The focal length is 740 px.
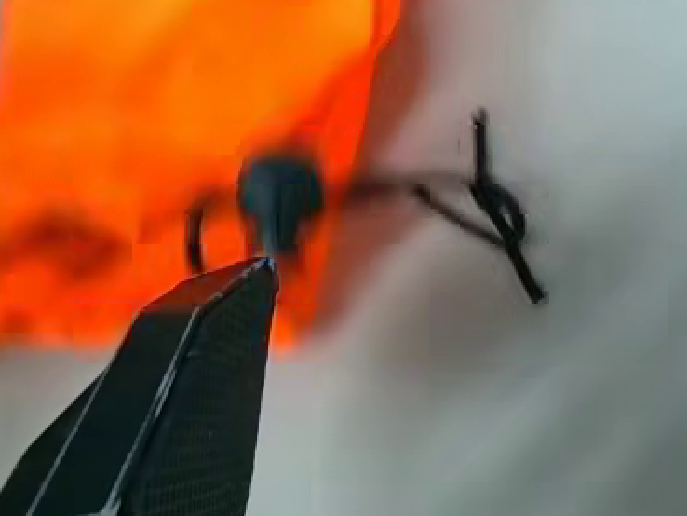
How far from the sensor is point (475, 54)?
171 millimetres

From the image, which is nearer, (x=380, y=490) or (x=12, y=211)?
(x=380, y=490)

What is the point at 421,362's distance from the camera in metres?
0.14

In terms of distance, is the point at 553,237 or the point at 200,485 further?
the point at 553,237

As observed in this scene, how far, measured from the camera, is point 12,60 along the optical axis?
0.627 ft

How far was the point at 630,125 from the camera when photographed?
0.15 meters

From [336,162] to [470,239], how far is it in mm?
36

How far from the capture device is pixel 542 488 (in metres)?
0.12

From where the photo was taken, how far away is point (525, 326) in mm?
133

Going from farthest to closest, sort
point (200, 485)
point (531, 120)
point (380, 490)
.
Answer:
point (531, 120), point (380, 490), point (200, 485)

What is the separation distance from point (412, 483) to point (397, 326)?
31 millimetres

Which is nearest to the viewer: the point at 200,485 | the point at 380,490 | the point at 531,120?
the point at 200,485

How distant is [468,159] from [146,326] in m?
0.10

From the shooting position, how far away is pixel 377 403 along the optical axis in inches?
5.23

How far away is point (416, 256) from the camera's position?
14.9 cm

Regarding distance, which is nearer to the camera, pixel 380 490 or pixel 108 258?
pixel 380 490

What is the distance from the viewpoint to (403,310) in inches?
5.64

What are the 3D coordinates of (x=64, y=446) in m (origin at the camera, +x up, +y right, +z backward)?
(-0.016, -0.023, -0.065)

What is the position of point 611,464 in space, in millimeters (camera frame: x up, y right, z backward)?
(-32, 41, -111)

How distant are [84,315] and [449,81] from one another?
0.10 m

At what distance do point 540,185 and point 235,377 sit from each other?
0.285ft

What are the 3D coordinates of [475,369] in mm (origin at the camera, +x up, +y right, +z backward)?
(-20, 24, -131)

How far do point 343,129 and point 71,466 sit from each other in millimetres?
112
